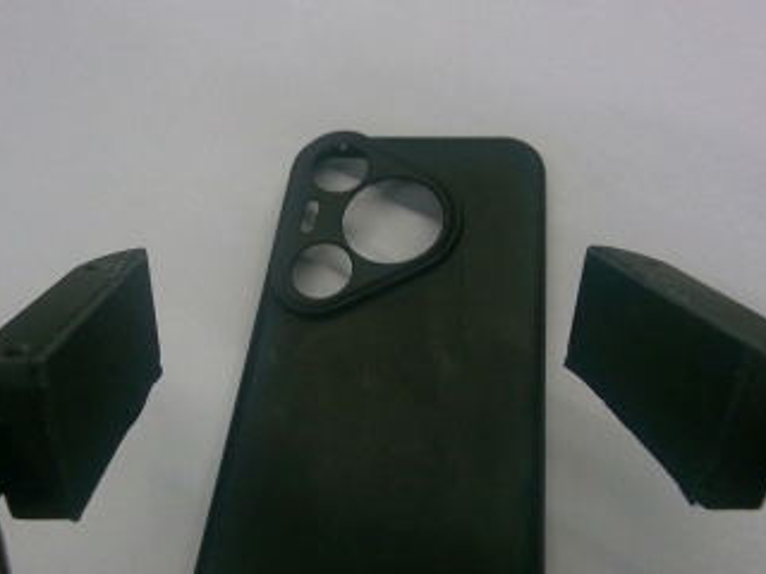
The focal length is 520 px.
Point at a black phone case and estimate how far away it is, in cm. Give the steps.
Location: (381, 469)
Edges: (249, 352), (541, 354)
Size in the image = sqrt((541 - 249)**2 + (354 - 352)**2) = 292 px
Physical size ~ 7.5 cm
Depth = focal length * physical size / size in the image = 520 * 7.5 / 292 = 13.4 cm
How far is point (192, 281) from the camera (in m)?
0.168
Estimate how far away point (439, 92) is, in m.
0.184
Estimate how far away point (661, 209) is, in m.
0.148
